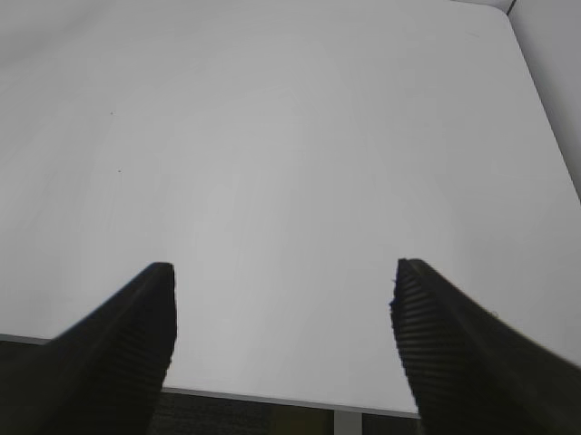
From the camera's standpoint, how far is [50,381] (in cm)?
6.9

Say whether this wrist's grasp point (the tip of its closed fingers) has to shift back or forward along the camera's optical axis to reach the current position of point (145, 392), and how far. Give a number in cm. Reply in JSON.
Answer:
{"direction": "back", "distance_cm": 2.4}

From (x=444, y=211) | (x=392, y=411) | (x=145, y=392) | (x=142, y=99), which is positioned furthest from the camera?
(x=142, y=99)

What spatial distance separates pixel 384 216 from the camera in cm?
42.9

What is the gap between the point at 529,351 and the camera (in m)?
0.077

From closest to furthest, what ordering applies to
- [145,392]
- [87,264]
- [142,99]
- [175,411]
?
[145,392] < [87,264] < [142,99] < [175,411]

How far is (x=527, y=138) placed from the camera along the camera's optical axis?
20.04 inches

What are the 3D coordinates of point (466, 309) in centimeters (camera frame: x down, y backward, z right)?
(2.2, -9.1, 3.5)

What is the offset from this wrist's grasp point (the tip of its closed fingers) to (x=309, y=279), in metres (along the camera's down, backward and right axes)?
(0.042, -0.261, 0.015)

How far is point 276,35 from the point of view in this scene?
23.07 inches

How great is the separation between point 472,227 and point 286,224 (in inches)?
7.04

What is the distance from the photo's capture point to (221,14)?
1.978 feet

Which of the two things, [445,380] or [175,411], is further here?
[175,411]

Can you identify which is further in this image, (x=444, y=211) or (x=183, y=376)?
(x=444, y=211)

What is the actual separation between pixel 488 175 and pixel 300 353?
0.277 meters

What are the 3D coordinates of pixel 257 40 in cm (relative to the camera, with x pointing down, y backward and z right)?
(-20.7, -57.6, -4.6)

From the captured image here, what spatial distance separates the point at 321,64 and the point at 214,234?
10.87 inches

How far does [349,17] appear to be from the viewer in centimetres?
62.4

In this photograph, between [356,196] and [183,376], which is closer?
[183,376]

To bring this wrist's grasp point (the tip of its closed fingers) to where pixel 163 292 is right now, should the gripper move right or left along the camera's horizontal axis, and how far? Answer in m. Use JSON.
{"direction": "left", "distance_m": 0.030}

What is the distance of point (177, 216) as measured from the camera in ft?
1.343

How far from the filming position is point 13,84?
493mm

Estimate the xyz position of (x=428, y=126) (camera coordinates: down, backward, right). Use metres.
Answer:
(-0.085, -0.507, 0.153)

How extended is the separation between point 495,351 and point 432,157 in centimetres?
42.6

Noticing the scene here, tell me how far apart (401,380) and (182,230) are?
220 mm

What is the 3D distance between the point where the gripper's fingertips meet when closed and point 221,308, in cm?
25.3

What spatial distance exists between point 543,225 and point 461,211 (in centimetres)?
7.9
